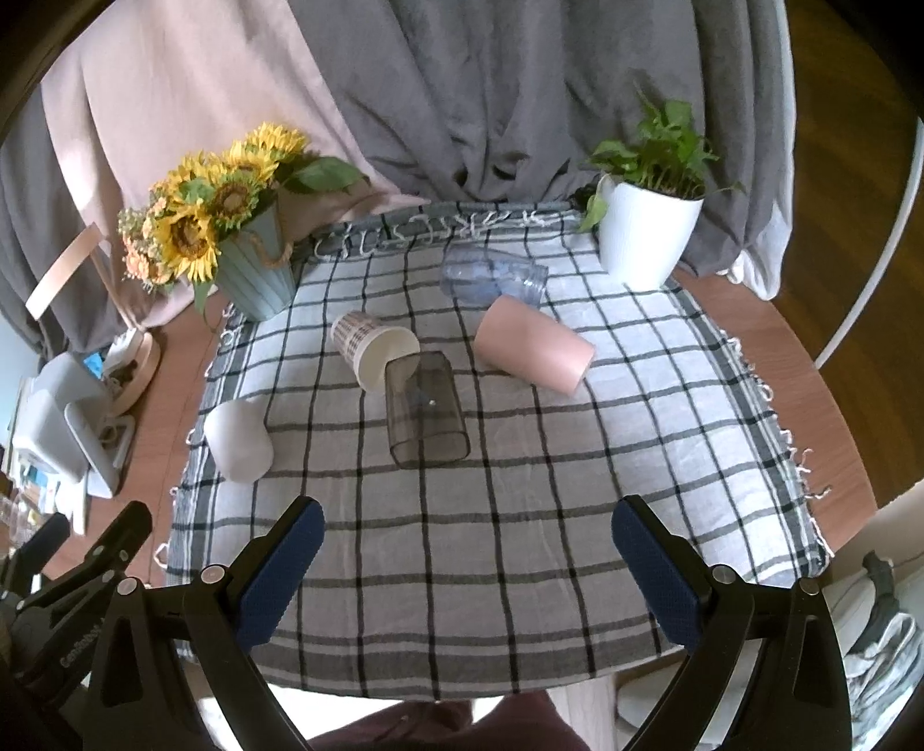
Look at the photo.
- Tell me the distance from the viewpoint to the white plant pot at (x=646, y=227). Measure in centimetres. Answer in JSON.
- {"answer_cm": 36.3}
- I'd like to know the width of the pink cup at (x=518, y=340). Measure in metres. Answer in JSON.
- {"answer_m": 0.065}
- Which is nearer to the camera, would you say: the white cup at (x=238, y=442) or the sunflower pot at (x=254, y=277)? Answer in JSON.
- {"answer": "white cup"}
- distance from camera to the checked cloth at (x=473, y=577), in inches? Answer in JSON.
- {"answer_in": 10.4}
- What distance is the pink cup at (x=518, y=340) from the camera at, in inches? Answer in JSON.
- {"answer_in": 12.9}
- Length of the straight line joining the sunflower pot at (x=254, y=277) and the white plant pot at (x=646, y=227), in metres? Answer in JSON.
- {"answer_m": 0.515}
